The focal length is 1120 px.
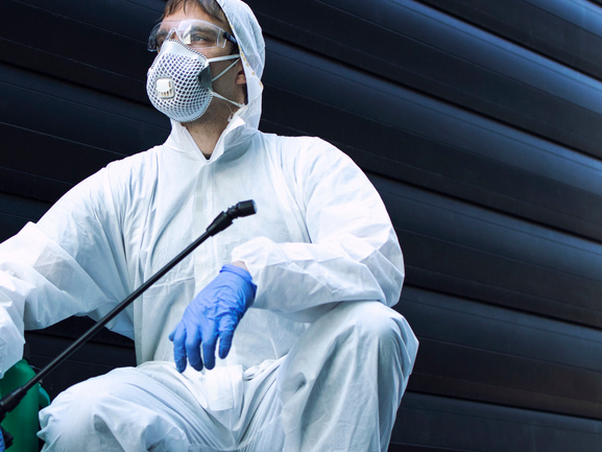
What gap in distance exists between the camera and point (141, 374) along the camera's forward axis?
6.67ft

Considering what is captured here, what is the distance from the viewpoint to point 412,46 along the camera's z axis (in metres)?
3.58

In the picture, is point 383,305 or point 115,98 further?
point 115,98

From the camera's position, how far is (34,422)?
182 cm

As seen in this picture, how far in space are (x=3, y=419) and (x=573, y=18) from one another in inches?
122

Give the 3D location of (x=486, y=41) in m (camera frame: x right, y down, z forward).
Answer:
(0.63, -0.63, 3.86)

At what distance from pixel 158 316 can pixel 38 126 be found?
25.5 inches

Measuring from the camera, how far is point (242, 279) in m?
1.87

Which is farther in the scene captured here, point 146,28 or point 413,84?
point 413,84

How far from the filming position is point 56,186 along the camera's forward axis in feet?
8.44

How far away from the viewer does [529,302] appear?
12.4 feet

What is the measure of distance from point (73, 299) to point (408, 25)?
1.84 metres

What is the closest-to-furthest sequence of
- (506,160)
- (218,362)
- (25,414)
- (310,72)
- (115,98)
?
(25,414) < (218,362) < (115,98) < (310,72) < (506,160)

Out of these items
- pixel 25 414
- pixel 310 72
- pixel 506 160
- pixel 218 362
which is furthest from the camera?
pixel 506 160

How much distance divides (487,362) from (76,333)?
150 cm

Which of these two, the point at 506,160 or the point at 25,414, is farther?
the point at 506,160

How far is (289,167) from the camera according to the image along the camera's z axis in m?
2.29

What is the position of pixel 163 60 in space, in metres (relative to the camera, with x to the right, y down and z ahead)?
(-0.27, -0.33, 2.21)

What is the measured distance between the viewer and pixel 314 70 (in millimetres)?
3262

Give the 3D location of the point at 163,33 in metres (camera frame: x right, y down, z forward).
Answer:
(-0.28, -0.39, 2.29)

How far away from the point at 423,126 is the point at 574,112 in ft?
2.79

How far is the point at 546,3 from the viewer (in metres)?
4.13

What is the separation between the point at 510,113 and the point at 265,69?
1.10 metres
